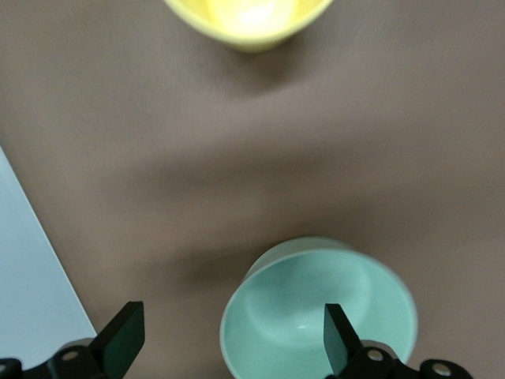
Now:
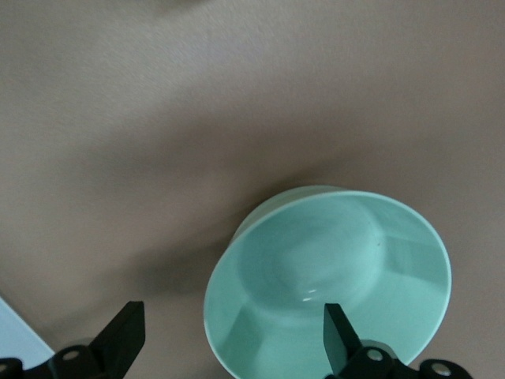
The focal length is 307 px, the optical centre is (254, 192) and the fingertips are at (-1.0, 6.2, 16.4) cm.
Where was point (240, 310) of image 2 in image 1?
[250, 329]
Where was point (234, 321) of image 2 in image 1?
[244, 337]
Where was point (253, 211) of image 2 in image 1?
[271, 249]
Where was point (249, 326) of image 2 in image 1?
[254, 343]
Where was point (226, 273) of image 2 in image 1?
[243, 297]
